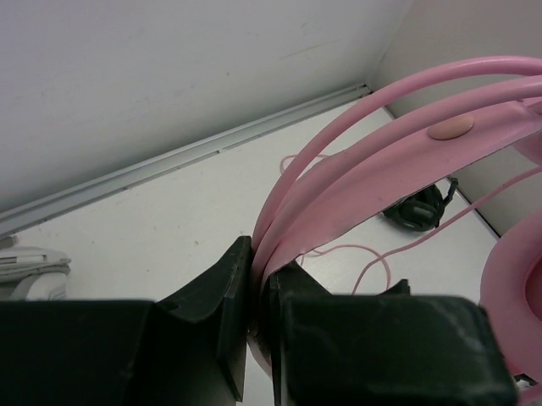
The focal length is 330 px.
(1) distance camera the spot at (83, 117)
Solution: about 0.544 m
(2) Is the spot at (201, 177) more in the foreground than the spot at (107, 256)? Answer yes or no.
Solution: no
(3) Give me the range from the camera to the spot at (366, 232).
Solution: about 0.723 m
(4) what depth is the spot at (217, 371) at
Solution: about 0.066 m
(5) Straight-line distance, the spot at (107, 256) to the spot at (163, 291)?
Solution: about 0.116 m
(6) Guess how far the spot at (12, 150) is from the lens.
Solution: about 0.516 m
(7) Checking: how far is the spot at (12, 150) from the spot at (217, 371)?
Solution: about 0.615 m
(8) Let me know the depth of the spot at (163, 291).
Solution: about 0.573 m
